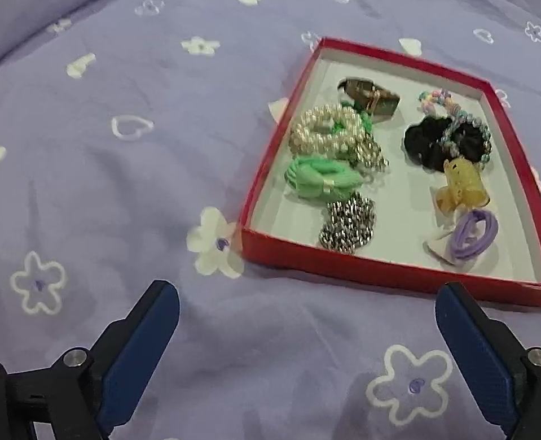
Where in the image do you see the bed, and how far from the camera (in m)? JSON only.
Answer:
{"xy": [98, 135], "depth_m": 0.256}

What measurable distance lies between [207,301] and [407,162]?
0.19 meters

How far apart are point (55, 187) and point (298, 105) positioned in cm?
21.1

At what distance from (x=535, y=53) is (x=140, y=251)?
2.060 feet

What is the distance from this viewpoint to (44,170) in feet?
0.76

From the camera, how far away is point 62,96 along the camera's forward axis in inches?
11.23

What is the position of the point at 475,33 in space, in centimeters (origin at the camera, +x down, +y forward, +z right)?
(-29.0, 41.8, 31.7)

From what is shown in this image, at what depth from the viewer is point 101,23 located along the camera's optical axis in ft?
1.24

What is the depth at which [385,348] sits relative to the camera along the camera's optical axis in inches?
6.09

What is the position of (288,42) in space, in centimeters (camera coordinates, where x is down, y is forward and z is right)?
(-20.8, 37.3, 1.8)

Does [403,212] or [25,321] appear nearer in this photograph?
[25,321]

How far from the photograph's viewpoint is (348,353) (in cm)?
15.8

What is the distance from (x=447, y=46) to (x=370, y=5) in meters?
0.13

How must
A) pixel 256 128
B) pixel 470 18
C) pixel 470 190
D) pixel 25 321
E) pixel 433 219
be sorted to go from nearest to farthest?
pixel 25 321 → pixel 470 190 → pixel 433 219 → pixel 256 128 → pixel 470 18

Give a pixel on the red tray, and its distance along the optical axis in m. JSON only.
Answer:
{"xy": [397, 274], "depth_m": 0.177}

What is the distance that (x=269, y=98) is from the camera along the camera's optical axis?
306 millimetres

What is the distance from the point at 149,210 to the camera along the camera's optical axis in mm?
219

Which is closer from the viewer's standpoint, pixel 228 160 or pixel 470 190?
pixel 470 190

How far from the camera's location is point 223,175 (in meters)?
0.24
